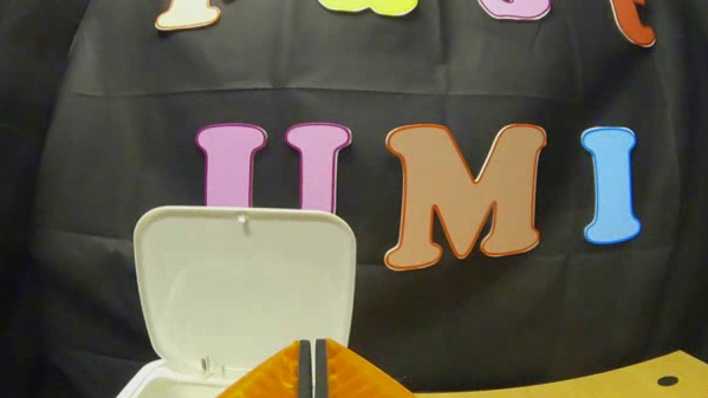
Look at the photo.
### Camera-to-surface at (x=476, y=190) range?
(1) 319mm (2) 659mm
(2) 659mm

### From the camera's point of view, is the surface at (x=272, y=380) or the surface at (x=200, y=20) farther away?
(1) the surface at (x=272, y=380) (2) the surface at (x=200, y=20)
(2) the surface at (x=200, y=20)

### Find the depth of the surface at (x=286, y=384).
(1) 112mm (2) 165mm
(1) 112mm

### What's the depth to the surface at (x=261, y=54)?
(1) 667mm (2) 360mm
(1) 667mm

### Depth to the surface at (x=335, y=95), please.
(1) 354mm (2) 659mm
(2) 659mm

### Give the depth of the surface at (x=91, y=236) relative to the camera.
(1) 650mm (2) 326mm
(1) 650mm

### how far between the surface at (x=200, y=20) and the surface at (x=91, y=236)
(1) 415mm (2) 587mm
(2) 587mm

